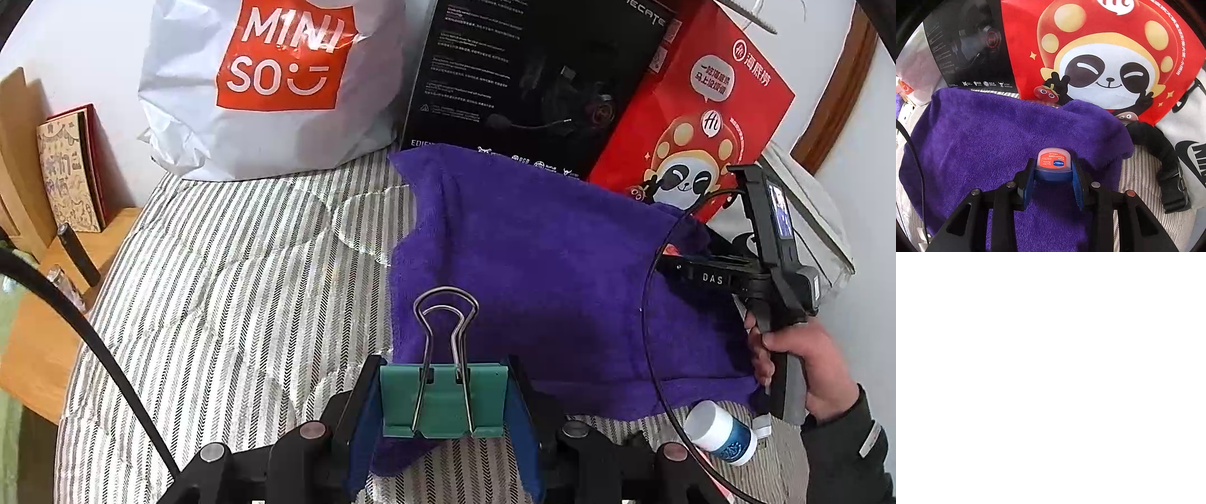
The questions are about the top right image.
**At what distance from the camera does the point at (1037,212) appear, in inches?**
about 4.0 inches

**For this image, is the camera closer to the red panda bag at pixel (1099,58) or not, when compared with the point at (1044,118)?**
yes

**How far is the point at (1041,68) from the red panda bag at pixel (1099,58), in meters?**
about 0.062 meters

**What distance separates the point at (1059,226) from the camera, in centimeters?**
about 9.4 centimeters

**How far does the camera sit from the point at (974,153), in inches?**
about 5.1 inches

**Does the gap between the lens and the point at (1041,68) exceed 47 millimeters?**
yes

